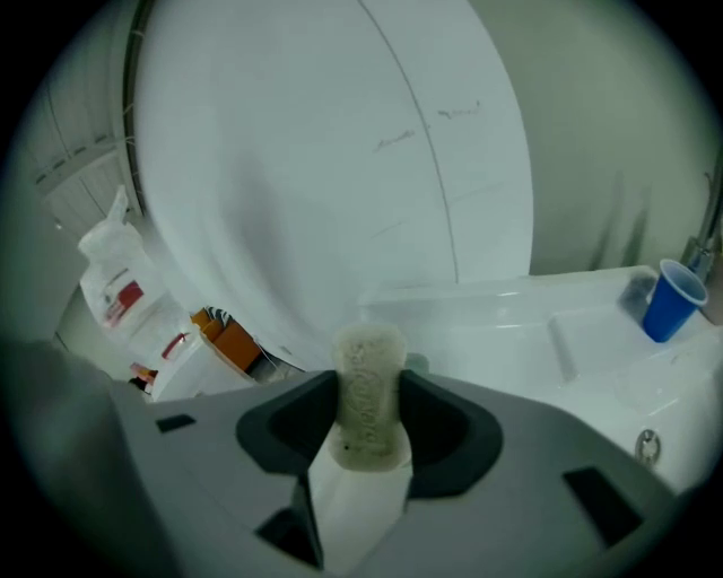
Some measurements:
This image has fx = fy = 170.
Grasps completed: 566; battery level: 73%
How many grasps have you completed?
You have completed 566 grasps.
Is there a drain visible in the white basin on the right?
Yes, a metal drain is visible in the basin.
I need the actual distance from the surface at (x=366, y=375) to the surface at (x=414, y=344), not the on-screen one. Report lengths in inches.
Approx. 5.0 in
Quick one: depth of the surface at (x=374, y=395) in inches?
Approx. 4.0 in
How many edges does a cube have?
Twelve edges
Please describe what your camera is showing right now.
Your gripper is holding a pale bar of soap by a white sink with a blue cup on its edge, while a plastic bag and some other items sit off to the left.
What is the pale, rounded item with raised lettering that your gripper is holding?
A bar of soap
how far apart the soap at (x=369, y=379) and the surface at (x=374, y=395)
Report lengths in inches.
Approx. 0.5 in
